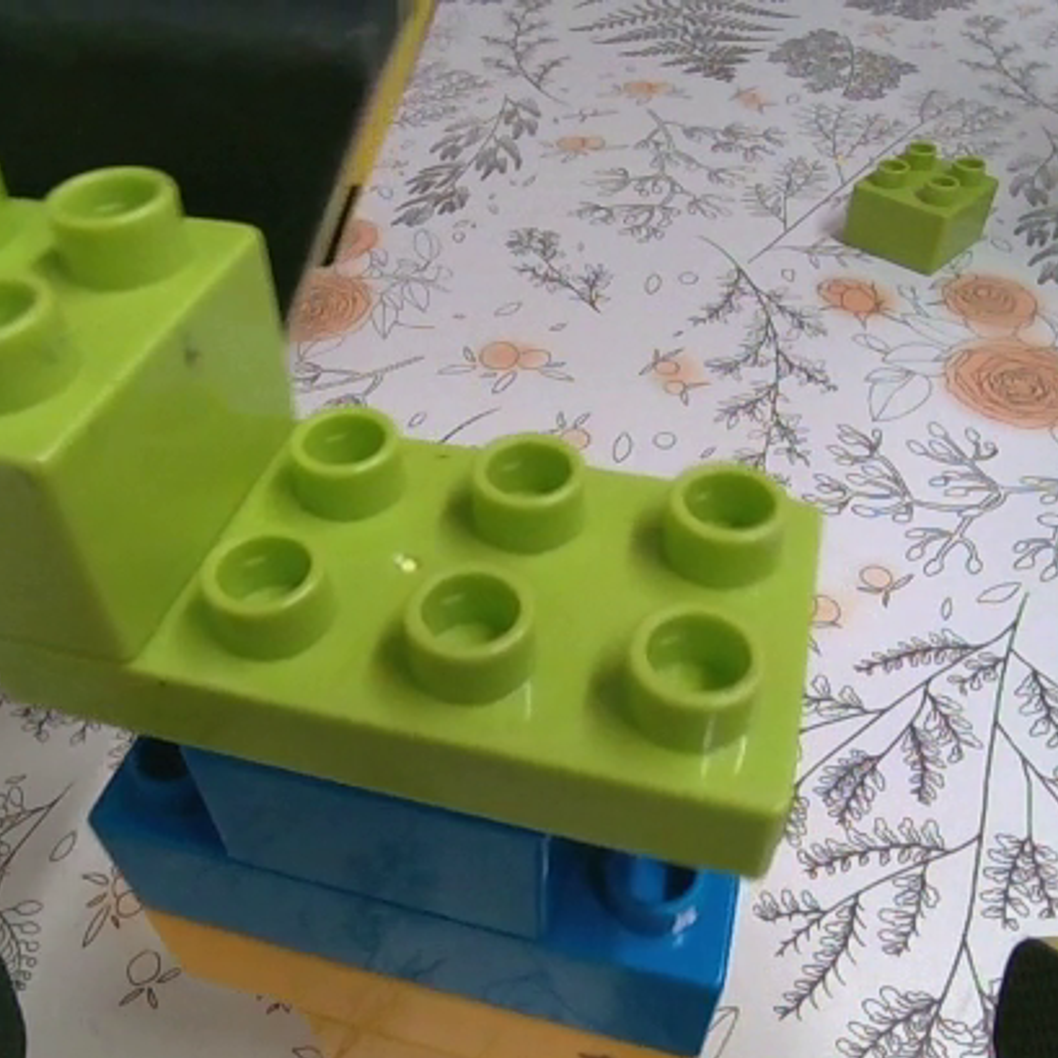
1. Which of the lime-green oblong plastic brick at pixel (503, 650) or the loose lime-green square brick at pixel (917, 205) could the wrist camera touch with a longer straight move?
the loose lime-green square brick
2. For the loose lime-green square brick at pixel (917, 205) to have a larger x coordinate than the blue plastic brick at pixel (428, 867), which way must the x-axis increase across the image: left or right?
right
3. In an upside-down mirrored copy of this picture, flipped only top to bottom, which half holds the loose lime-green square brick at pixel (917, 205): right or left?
right
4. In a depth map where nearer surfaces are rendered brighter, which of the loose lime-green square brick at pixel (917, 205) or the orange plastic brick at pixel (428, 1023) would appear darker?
the loose lime-green square brick
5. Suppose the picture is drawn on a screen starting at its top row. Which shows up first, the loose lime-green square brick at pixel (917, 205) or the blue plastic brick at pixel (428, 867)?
the loose lime-green square brick
